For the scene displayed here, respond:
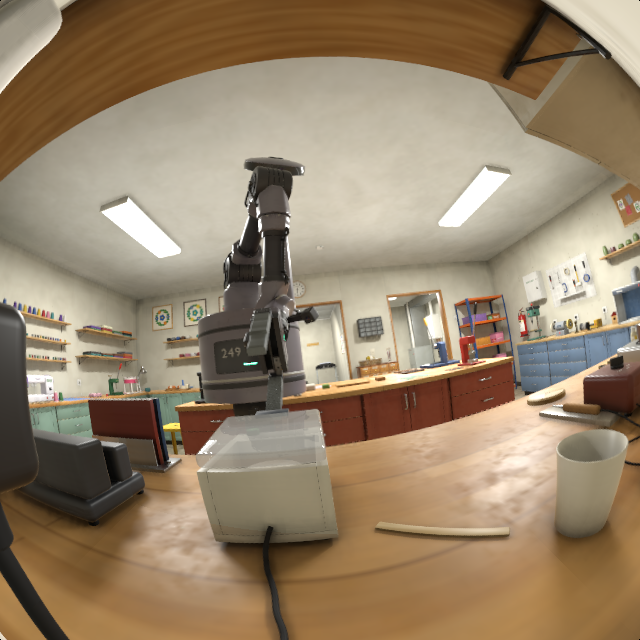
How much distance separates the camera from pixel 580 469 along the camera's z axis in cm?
12.1

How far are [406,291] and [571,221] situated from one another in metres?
3.126

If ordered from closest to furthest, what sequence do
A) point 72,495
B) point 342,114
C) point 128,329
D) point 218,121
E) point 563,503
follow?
1. point 563,503
2. point 72,495
3. point 218,121
4. point 342,114
5. point 128,329

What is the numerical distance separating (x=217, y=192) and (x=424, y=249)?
327.2 cm

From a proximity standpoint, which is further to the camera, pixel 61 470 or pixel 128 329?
pixel 128 329

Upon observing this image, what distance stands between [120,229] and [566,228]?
576.5 centimetres

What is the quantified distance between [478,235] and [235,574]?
4.573 metres

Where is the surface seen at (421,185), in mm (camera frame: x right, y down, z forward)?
(1008, -1336, 2350)

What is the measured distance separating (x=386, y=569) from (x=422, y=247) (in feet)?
14.319

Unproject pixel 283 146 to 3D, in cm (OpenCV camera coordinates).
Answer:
(-26.8, -127.4, 170.8)

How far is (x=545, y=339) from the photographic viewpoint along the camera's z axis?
2.893m

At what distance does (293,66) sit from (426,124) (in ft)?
3.467

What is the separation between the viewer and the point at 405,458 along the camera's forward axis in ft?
1.464

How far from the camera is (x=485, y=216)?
9.851 ft

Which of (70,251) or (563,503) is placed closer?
(563,503)

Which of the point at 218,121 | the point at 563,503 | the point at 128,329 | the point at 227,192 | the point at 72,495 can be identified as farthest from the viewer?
the point at 128,329

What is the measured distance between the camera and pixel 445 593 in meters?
0.118

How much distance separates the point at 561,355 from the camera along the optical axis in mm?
2604

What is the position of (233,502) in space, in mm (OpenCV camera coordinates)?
(-91, 192, 232)

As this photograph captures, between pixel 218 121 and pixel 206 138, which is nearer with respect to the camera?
pixel 218 121

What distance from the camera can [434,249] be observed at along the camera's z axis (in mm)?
4124

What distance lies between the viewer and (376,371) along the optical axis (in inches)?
162.83

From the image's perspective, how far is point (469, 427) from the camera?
529mm
